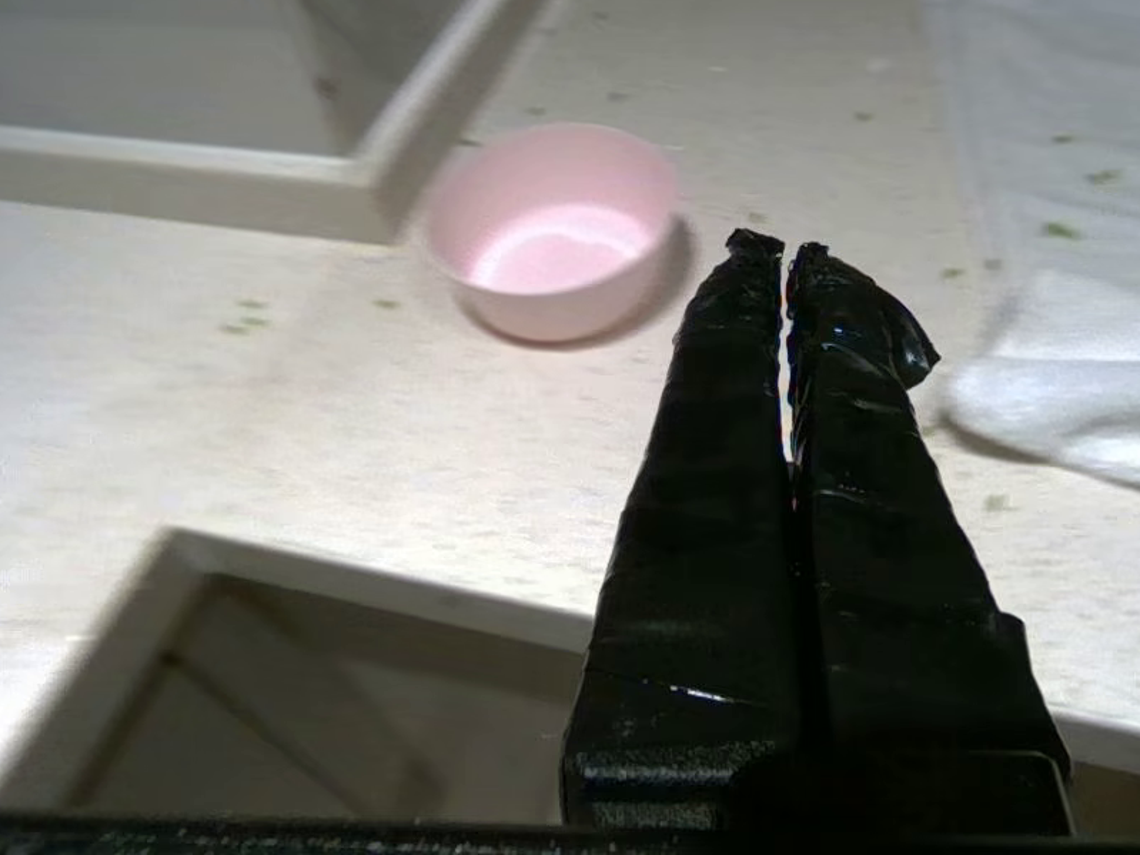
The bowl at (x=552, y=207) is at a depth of 48.3 centimeters.
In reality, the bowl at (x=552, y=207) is 11.4 centimeters wide.
